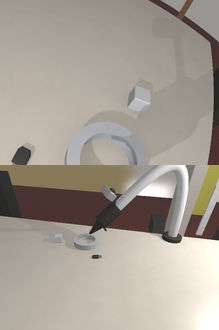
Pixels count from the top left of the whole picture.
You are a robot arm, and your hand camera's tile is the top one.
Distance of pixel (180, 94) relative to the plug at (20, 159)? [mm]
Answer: 341 mm.
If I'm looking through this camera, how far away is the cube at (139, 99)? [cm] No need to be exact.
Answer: 26 cm.
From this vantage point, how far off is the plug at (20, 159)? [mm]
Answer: 165 mm.
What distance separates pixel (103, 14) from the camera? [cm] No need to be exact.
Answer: 48 cm.
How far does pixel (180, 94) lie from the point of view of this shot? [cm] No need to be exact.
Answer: 36 cm.
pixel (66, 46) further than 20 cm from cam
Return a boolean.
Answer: True
